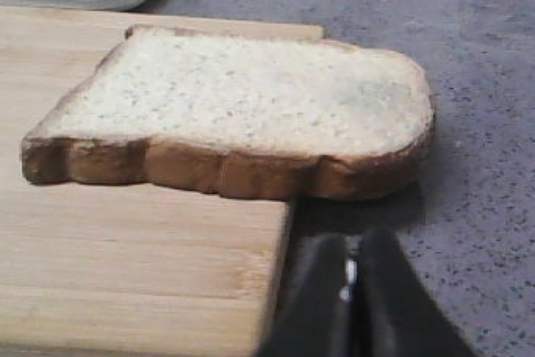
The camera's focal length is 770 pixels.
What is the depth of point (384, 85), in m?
0.317
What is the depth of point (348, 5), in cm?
50.4
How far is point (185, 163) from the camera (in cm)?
26.3
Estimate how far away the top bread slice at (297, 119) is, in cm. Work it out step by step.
Real size: about 13.8 cm
Opposite edges: (60, 101), (433, 130)
Size in the image = sqrt((433 - 60)^2 + (130 - 101)^2) = 374 px
Depth = focal length * real size / size in the image = 770 * 13.8 / 374 = 28.4 cm
